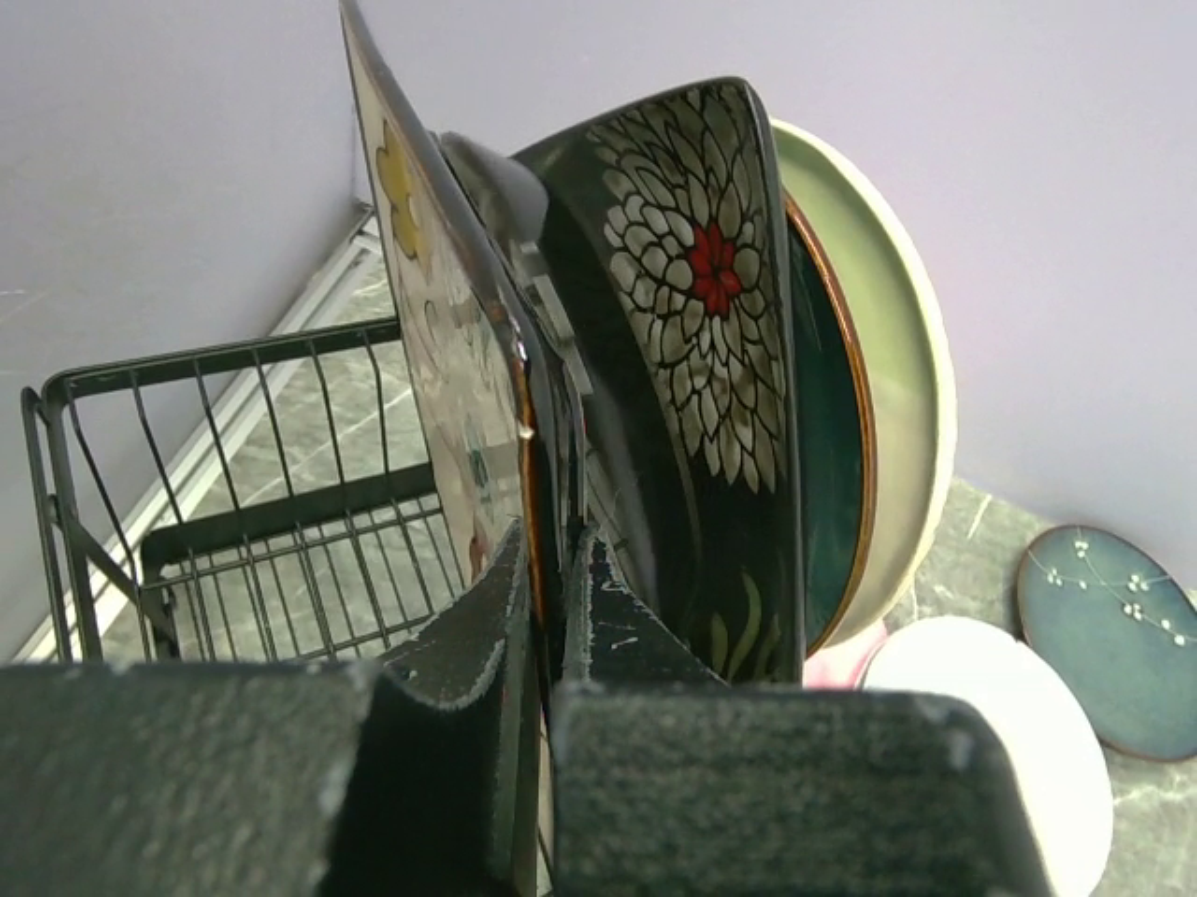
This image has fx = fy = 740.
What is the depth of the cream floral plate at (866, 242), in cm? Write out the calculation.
Real span ≈ 13.6 cm
Opposite edges: (853, 166), (899, 597)
Span in the image = √((899 - 853)² + (597 - 166)²) = 433 px
Distance from the camera = focal length × real span / span in the image = 740 × 13.6 / 433 = 23.2 cm
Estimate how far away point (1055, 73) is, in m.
0.426
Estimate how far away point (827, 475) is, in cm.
20.3
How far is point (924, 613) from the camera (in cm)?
63.4
